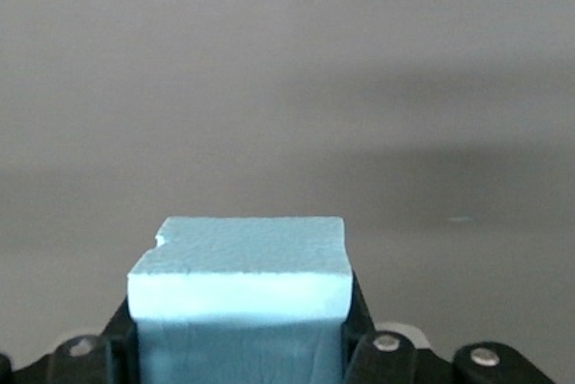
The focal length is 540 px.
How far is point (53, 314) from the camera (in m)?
0.48
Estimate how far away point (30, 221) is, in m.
0.46
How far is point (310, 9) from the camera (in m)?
0.41
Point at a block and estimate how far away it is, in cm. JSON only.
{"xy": [240, 299], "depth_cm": 12.9}
